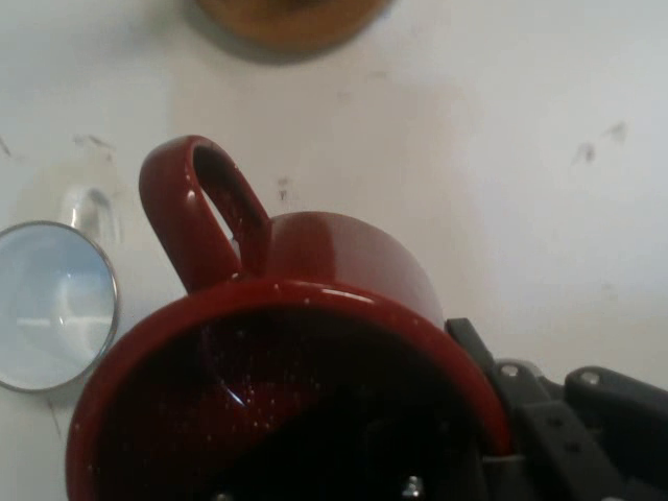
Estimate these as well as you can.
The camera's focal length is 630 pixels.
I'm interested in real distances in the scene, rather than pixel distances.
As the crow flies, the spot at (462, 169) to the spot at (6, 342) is 27.7 cm.
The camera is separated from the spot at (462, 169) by 38.0 cm.
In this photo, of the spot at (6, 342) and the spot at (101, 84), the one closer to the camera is the spot at (6, 342).
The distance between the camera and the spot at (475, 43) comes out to 38.7 cm.
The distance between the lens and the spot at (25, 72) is 42.7 cm.
